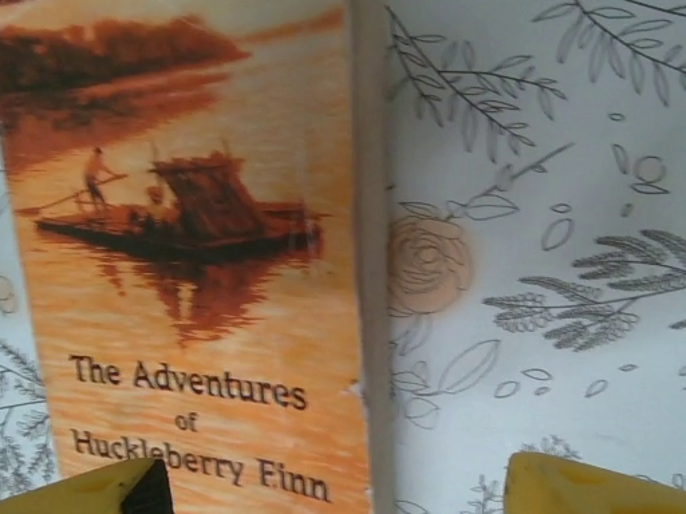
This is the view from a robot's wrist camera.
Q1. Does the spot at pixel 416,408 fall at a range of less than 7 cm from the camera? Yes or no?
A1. no

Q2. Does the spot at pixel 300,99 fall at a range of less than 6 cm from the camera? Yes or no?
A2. no

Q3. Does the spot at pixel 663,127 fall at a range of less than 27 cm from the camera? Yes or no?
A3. yes

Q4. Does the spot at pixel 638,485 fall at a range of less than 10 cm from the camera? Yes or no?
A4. yes

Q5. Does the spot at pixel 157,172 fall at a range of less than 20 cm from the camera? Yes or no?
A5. yes

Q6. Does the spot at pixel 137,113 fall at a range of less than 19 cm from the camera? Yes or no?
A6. yes

